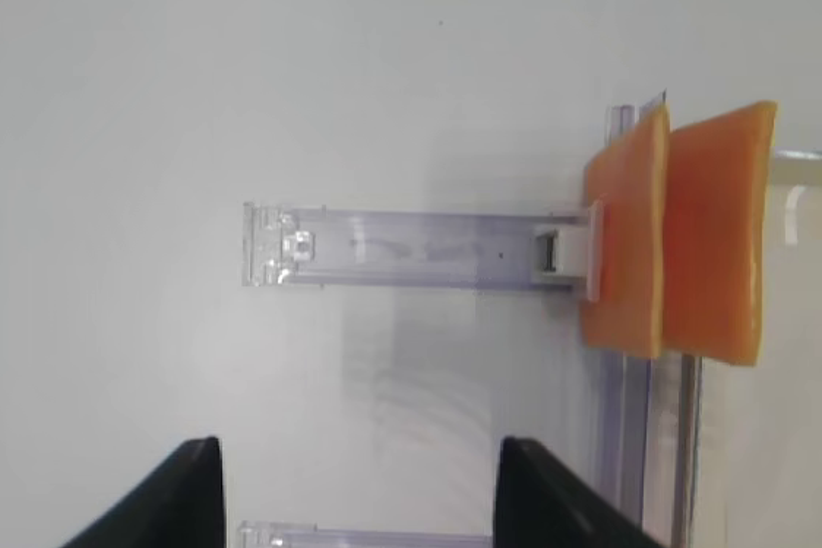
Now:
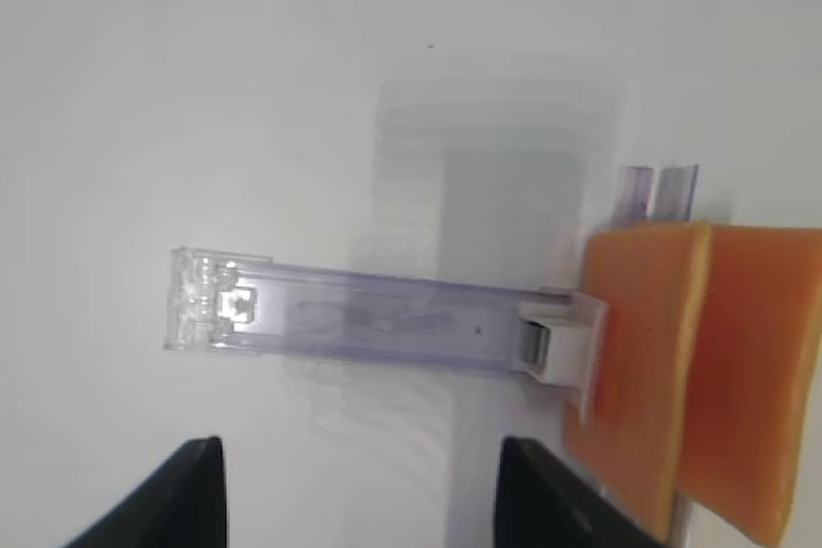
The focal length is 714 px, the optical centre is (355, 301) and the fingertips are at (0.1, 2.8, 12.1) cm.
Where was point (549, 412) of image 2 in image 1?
[568, 318]
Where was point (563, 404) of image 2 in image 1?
[578, 304]
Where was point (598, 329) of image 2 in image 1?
[594, 222]
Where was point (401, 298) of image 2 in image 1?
[434, 232]
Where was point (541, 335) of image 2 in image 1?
[552, 243]
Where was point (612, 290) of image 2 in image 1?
[603, 190]
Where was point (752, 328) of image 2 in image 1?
[713, 197]
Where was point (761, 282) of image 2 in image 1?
[715, 159]
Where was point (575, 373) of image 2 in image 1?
[581, 264]
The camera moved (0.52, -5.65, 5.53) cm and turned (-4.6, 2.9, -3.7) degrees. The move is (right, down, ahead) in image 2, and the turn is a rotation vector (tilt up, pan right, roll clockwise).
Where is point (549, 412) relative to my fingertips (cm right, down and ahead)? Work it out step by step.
In image 1: (568, 318)
Lens distortion: small
With the camera's turn undone = (568, 318) rotated by (4.6, -2.9, 3.7) degrees = (530, 273)
Shift in y = 273 - 412 = -139 px
Pixels from centre = 273 - 301 = -28 px
Depth = (focal length * move down - pixels from centre * move ahead) / shift = (714 * (-5.65) - (-28) * 5.53) / (-139) = (-4034.1 - (-154.84)) / (-139) = -3879.26 / (-139) = 27.9 cm
Right of the camera = (x - centre x) * depth / focal length = (549 - 355) * 27.9 / 714 = 7.6 cm
Down from the camera = (y - centre y) * depth / focal length = (412 - 301) * 27.9 / 714 = 4.3 cm
From the fingertips = (right, down, depth) - fingertips = (7.6, 4.3, 27.9) - (0.1, 2.8, 12.1) = (7.5, 1.5, 15.8) cm
If I closed now, would that point be between the fingertips? no
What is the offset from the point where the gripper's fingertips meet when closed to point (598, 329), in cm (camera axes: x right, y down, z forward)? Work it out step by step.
In image 1: (594, 222)
Lens distortion: small
With the camera's turn undone = (594, 222) rotated by (4.6, -2.9, 3.7) degrees = (563, 180)
Shift in y = 180 - 329 = -149 px
Pixels from centre = 180 - 301 = -121 px
Depth = (focal length * move down - pixels from centre * move ahead) / shift = (714 * (-5.65) - (-121) * 5.53) / (-149) = (-4034.1 - (-669.13)) / (-149) = -3364.97 / (-149) = 22.6 cm
Right of the camera = (x - centre x) * depth / focal length = (598 - 355) * 22.6 / 714 = 7.7 cm
Down from the camera = (y - centre y) * depth / focal length = (329 - 301) * 22.6 / 714 = 0.9 cm
From the fingertips = (right, down, depth) - fingertips = (7.7, 0.9, 22.6) - (0.1, 2.8, 12.1) = (7.6, -1.9, 10.5) cm
If I closed now, would that point be between the fingertips? no
